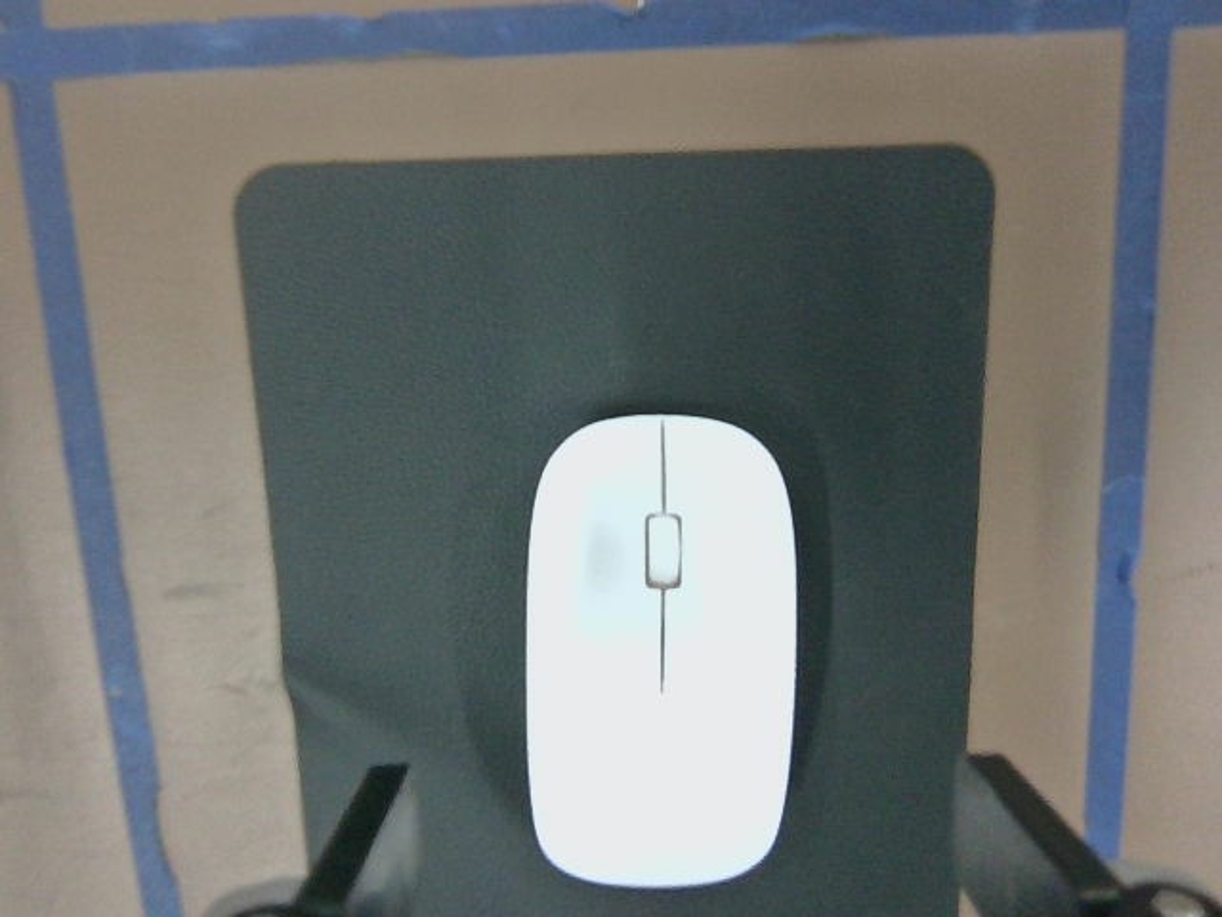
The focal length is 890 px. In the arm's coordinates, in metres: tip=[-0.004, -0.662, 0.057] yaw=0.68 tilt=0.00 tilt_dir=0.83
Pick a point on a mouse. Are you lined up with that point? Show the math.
Mouse: at (659, 554)
Where the gripper would land: (669, 710)
Gap right in the picture ≈ -0.002 m
Gap up in the picture ≈ 0.035 m
Picture right, in the arm's axes = (cos(yaw), sin(yaw)) = (cos(0.68), sin(0.68)) = (0.778, 0.629)
Picture up, in the arm's axes = (-sin(yaw), cos(yaw)) = (-0.629, 0.778)
Move = gap right × picture right + gap up × picture up = -0.002 × (0.778, 0.629) + 0.035 × (-0.629, 0.778) = (-0.024, 0.026) m
New position = tip + move = (-0.004, -0.662) + (-0.024, 0.026) = (-0.028, -0.636) m
Length of the move = √((-0.024)² + 0.026²) = 0.035 m
Lined up (within 0.02 m)? 0.035 ≥ 0.02, so no
